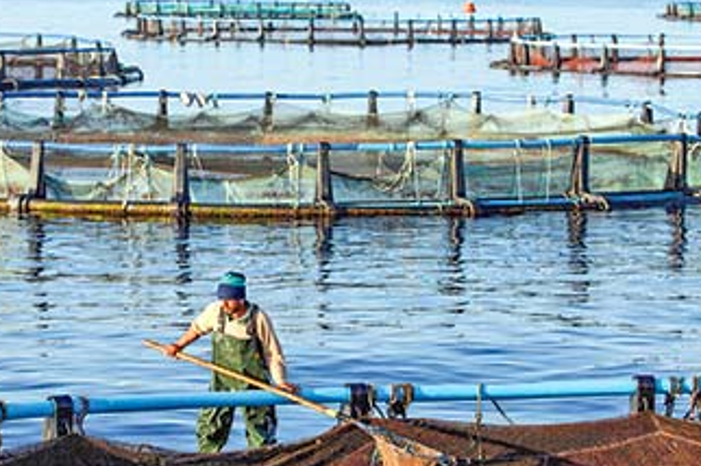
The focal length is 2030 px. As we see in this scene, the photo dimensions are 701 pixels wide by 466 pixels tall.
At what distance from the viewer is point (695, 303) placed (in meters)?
28.8

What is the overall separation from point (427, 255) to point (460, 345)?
7.11 metres

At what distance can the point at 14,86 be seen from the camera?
62835mm

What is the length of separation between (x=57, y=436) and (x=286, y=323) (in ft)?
42.0

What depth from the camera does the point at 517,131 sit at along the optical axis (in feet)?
133

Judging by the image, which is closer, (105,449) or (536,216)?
(105,449)

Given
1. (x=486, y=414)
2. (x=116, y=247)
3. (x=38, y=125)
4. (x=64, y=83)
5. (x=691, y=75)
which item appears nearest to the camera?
(x=486, y=414)

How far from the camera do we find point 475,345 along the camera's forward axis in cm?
2528

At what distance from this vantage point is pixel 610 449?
1427 centimetres

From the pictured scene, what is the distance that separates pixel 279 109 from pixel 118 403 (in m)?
30.7

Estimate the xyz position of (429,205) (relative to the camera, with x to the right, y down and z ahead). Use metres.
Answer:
(1.37, -0.47, 35.17)

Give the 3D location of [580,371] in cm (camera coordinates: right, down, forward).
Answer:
(265, 160, 2362)

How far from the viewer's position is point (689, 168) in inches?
1494

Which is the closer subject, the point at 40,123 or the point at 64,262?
the point at 64,262

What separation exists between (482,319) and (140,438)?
7.80 metres

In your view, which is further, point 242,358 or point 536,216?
point 536,216

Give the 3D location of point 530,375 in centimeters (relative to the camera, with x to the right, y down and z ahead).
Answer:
(206, 164, 2346)

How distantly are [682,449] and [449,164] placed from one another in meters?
21.4

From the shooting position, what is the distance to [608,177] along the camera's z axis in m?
37.3

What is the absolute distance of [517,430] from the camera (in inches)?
561

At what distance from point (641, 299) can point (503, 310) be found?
7.49 feet

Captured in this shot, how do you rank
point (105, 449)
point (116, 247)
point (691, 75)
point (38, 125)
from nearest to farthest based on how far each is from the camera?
1. point (105, 449)
2. point (116, 247)
3. point (38, 125)
4. point (691, 75)

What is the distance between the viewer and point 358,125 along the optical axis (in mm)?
41827
